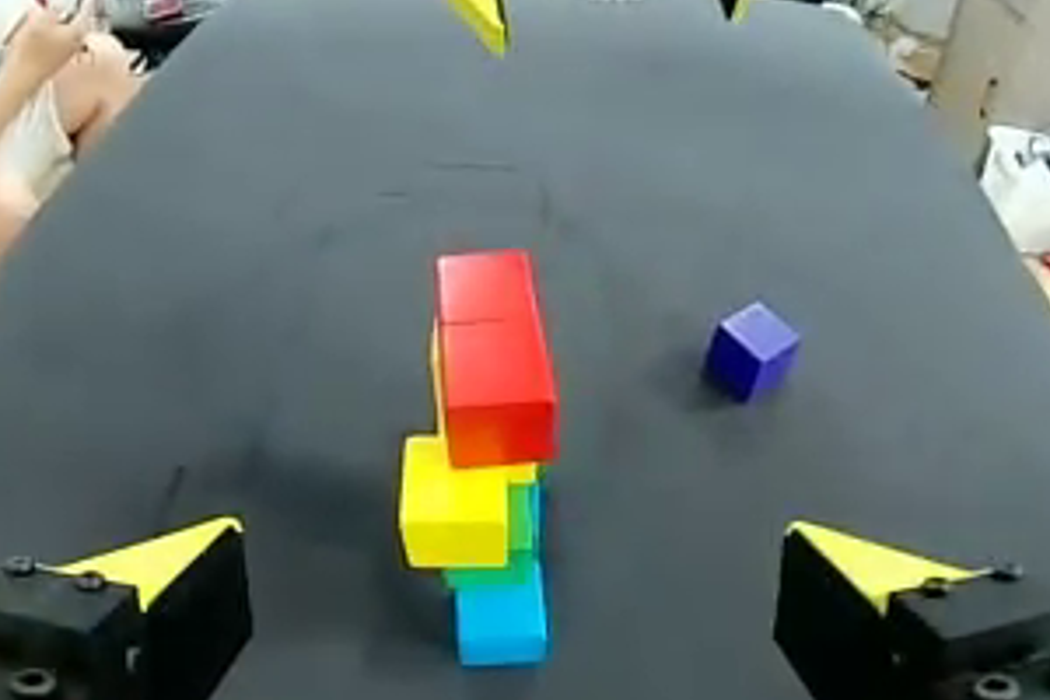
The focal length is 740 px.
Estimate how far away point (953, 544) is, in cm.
27.6
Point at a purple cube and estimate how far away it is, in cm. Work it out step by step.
Position in the image: (750, 351)
Edges: (716, 384), (780, 319)
Size in the image = sqrt((780 - 716)**2 + (384 - 319)**2) = 91 px
Actual size ~ 4.4 cm
Depth = focal length * actual size / size in the image = 740 * 4.4 / 91 = 35.8 cm
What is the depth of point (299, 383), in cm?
34.4
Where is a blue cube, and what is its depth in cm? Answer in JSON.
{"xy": [502, 617], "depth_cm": 23.1}
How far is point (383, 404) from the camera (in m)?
0.338
